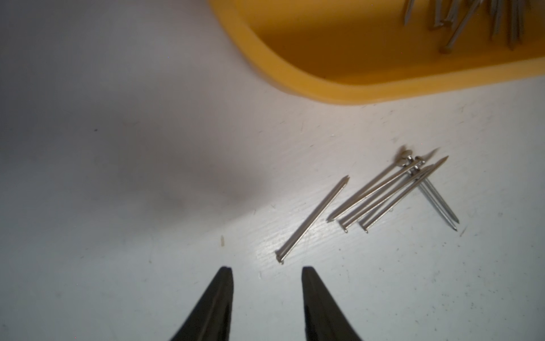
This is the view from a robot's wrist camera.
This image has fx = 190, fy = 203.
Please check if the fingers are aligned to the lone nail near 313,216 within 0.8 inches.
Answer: No
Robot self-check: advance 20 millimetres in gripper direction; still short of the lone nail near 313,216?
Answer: Yes
